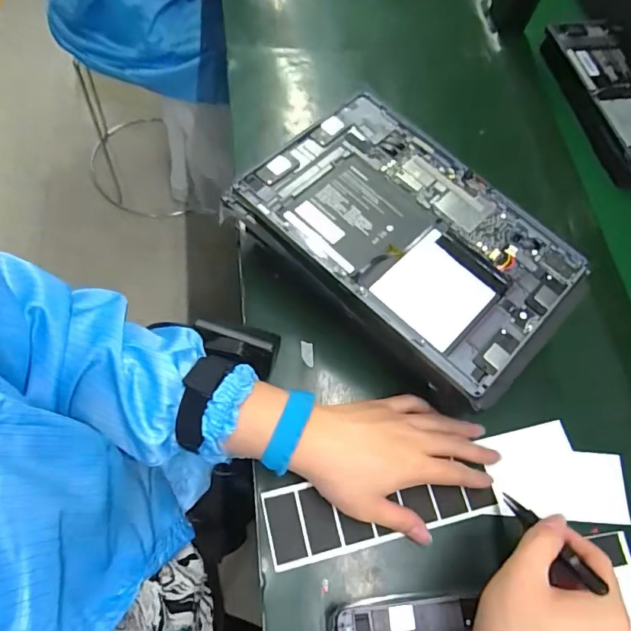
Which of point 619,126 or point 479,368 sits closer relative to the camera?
point 479,368

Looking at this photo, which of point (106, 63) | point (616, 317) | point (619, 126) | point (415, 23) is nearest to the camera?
point (616, 317)

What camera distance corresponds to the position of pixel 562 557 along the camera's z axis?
0.278 metres

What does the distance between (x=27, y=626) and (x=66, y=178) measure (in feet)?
4.817

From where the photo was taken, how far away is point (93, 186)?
54.64 inches

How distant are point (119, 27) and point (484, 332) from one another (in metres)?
0.933

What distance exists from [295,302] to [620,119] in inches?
18.18

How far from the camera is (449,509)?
0.367 metres

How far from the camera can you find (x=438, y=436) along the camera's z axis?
366mm

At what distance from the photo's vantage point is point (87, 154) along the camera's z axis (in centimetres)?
143.6

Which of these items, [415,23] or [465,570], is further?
[415,23]

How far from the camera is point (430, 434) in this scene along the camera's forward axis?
365 mm

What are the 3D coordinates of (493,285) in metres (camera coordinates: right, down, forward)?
(0.143, -0.023, 0.377)

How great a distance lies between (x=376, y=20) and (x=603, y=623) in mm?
774

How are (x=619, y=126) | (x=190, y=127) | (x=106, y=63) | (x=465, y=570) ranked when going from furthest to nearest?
(x=190, y=127) > (x=106, y=63) > (x=619, y=126) > (x=465, y=570)

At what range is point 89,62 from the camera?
0.995 metres

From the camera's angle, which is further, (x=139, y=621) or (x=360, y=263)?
(x=360, y=263)

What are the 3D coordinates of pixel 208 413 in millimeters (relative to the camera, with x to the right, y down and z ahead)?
(-74, 69, 324)

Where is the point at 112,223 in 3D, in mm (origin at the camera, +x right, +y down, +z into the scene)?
(-557, -246, 1344)

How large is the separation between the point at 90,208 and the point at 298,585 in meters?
1.295

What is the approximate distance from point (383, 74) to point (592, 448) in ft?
1.840

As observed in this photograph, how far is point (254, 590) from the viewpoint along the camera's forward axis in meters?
0.752

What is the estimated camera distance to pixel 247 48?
595 millimetres
